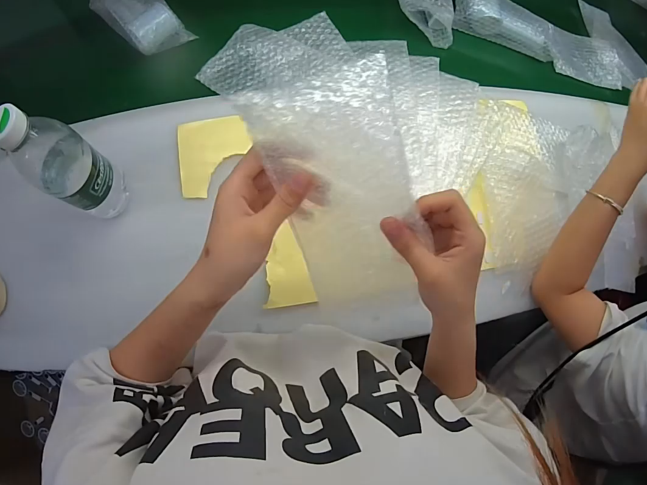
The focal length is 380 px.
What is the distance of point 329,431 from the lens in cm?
22.6

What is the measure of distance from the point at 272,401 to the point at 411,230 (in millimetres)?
161

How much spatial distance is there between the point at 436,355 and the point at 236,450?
195mm

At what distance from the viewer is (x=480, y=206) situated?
18.14 inches

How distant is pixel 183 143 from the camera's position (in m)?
0.428

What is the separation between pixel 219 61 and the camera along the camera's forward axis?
446 mm

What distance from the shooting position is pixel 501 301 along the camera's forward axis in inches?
17.88

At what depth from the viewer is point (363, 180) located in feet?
0.828

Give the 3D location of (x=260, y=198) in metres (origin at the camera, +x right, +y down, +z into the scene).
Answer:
(-0.051, -0.036, 0.297)

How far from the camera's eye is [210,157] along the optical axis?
1.427ft

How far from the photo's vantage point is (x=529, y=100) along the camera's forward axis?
1.643ft

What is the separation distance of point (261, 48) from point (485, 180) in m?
0.340

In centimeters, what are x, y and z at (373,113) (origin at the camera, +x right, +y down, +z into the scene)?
(3.3, -8.3, 23.0)

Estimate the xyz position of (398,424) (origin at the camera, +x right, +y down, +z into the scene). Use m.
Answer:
(0.055, 0.128, 0.239)

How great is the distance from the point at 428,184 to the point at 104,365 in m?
0.383

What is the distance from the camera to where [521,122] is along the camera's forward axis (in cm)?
48.8
